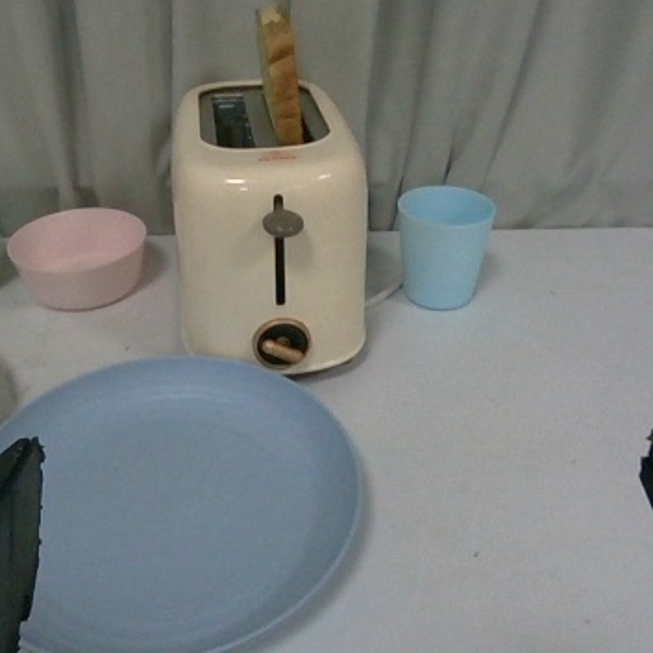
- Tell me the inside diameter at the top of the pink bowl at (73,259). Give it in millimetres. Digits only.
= 109
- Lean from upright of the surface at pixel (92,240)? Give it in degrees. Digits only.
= 28
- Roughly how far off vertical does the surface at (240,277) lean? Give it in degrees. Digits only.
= 3
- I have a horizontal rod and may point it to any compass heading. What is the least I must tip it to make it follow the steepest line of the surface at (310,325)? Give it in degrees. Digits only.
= 83
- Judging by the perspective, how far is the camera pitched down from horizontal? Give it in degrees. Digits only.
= 34
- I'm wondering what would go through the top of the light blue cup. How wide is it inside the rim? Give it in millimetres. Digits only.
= 69
